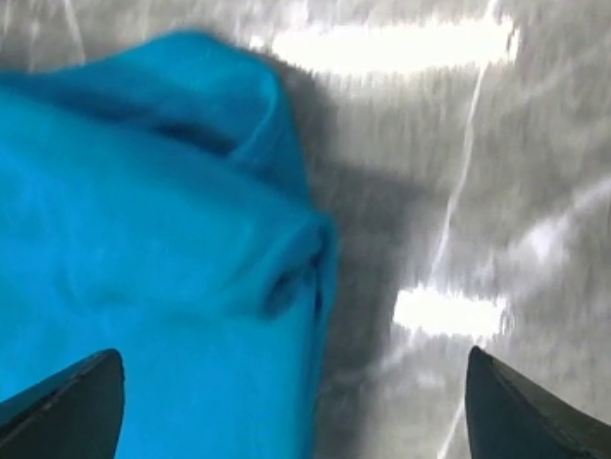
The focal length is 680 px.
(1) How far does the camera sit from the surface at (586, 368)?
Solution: 18.2 cm
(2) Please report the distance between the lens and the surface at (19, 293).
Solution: 25.5 cm
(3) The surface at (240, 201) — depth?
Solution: 17.4 cm
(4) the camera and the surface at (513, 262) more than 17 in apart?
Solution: No
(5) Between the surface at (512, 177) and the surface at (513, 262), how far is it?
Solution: 2.3 cm
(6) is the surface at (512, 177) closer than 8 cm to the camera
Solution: No
